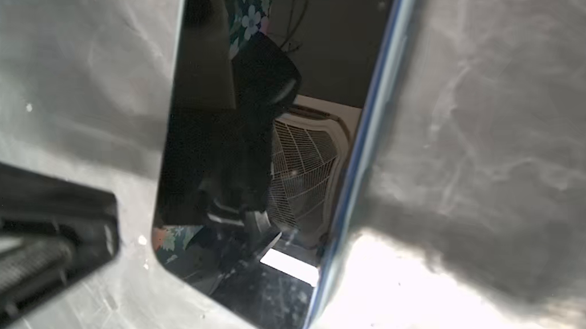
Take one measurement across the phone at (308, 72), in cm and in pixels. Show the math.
Physical size: about 7.6 cm
Opposite edges: (177, 50), (392, 86)
Size in pixels = sqrt((392 - 177)^2 + (86 - 50)^2) = 218 px
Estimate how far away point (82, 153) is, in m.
0.19
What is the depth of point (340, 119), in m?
0.12
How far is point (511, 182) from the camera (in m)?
0.11
